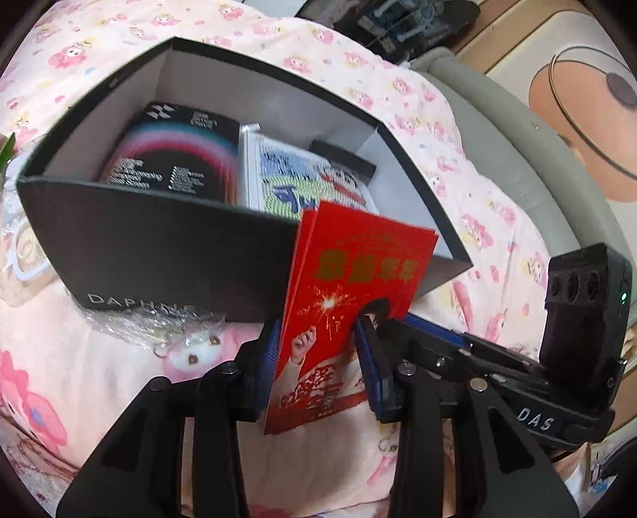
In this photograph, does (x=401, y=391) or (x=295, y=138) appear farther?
(x=295, y=138)

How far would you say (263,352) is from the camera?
0.281 ft

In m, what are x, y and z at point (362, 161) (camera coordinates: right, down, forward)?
(0.057, -0.124, 0.284)

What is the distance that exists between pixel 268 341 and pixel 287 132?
0.885 feet

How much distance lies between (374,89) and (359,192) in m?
0.557

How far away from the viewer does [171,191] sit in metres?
0.132

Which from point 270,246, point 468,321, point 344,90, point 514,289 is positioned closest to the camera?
point 270,246

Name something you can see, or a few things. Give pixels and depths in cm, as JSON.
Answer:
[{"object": "black box", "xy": [160, 255], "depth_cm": 8.2}, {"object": "cartoon bead-art card", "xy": [302, 179], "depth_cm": 22.5}, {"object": "dark screen-protector pack", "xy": [179, 160], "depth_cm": 14.6}]

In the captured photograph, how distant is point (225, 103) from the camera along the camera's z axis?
219 millimetres

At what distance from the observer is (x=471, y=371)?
83mm

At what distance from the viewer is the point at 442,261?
155mm

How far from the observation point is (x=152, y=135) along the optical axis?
5.55 inches

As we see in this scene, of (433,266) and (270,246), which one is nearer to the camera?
(270,246)

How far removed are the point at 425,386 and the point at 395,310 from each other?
76 mm

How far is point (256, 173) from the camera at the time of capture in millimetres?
192

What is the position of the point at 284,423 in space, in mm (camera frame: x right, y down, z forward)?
(-19, 95, 120)

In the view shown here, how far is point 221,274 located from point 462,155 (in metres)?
0.871

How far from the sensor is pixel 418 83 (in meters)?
0.660
